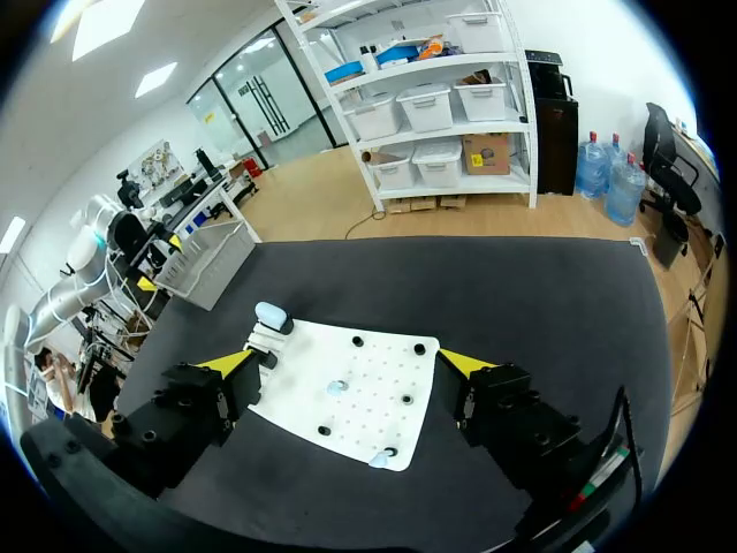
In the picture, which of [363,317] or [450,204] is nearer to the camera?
[363,317]

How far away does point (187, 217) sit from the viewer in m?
1.402

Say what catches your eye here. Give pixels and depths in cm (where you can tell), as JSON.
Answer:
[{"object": "grey box", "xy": [206, 260]}, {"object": "board", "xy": [369, 368], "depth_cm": 27.3}, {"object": "pale blue earbud case", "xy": [273, 313], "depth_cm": 32.3}]

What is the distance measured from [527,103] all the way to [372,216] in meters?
1.387

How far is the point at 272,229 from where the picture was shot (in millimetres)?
2354

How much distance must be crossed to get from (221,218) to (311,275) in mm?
3596

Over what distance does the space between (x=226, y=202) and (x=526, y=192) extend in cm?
228.3

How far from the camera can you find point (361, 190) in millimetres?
2199

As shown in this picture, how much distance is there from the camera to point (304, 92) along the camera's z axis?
2841 millimetres

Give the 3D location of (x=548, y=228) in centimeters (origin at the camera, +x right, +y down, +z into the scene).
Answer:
(117.1, -24.5, 111.1)

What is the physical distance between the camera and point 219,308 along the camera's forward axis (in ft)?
1.597

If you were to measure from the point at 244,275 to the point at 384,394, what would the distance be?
42.5cm

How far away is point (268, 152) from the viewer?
390.0cm

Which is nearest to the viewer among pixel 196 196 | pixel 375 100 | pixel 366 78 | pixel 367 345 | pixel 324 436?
pixel 324 436

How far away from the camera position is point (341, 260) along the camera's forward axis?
1.425ft

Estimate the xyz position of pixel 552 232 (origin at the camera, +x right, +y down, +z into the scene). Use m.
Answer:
(1.176, -0.221, 1.085)

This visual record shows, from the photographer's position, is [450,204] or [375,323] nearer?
[375,323]

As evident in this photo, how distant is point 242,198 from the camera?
3535 millimetres
